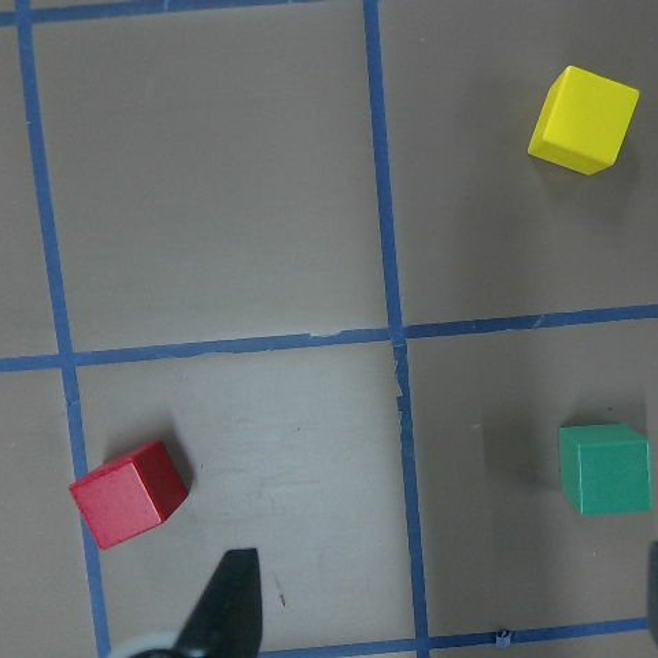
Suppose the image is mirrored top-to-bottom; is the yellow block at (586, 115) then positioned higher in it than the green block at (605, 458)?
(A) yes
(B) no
(B)
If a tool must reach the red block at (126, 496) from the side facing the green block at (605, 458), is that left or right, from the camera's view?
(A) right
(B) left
(A)
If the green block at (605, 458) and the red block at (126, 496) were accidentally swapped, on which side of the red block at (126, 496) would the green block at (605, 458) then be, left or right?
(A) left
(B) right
(A)
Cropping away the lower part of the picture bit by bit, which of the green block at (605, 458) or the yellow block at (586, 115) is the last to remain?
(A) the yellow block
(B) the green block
(A)
